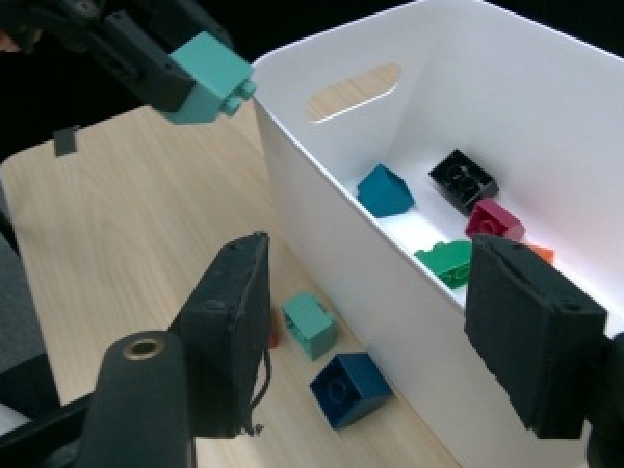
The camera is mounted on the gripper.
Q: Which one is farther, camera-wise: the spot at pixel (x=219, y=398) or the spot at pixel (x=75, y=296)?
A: The spot at pixel (x=75, y=296).
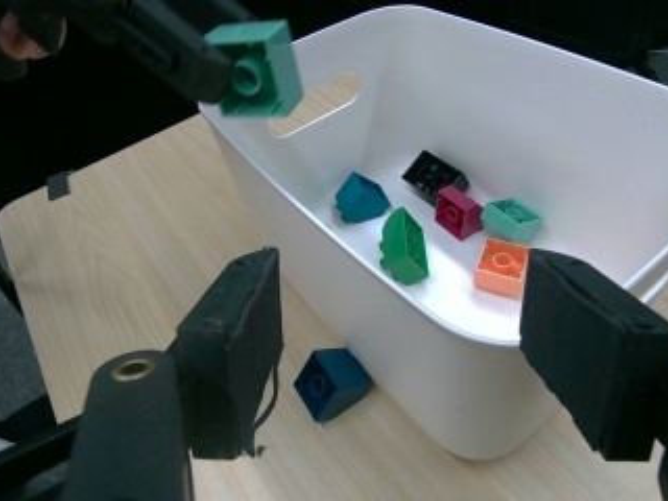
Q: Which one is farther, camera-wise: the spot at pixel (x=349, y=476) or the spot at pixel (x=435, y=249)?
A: The spot at pixel (x=435, y=249).
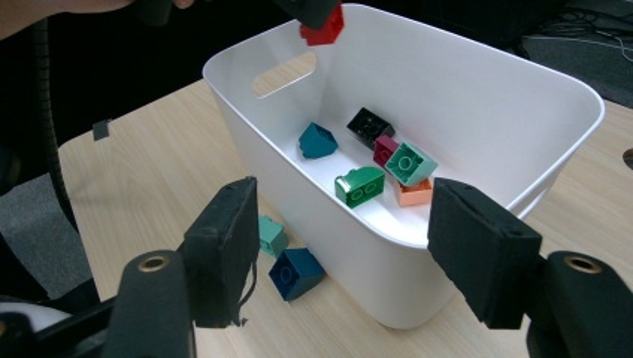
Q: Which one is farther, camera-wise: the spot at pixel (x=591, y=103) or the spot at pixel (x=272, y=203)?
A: The spot at pixel (x=272, y=203).
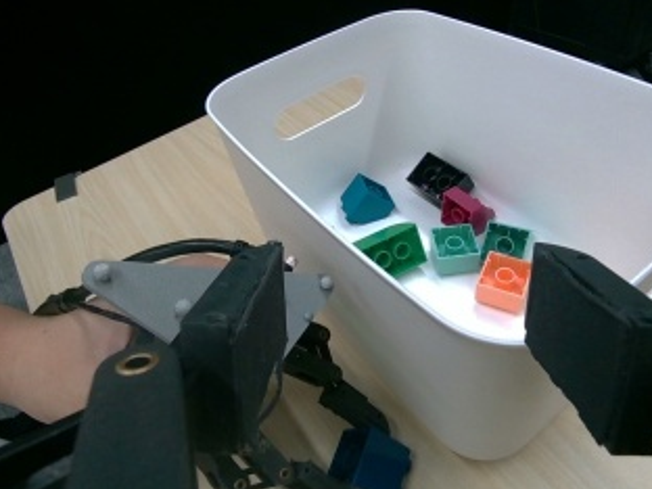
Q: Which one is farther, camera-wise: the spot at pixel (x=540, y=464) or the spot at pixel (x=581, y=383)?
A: The spot at pixel (x=540, y=464).
